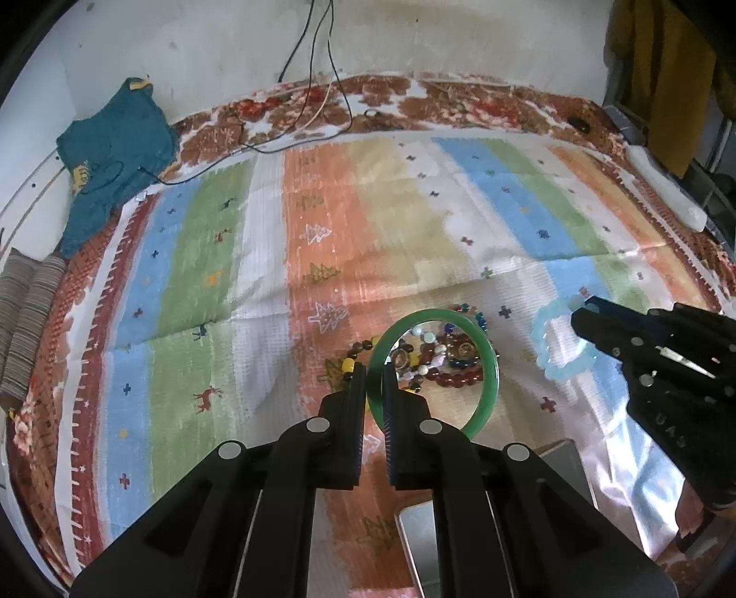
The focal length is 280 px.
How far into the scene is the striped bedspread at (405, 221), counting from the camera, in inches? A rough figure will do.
15 inches
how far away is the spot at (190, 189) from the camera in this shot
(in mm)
451 millimeters
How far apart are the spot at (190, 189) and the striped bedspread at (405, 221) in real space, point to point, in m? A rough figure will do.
0.44 meters
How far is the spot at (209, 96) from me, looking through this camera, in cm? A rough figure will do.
60 centimeters
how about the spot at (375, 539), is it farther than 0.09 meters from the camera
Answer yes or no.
yes
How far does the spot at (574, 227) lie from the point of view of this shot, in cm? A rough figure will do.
38 centimeters
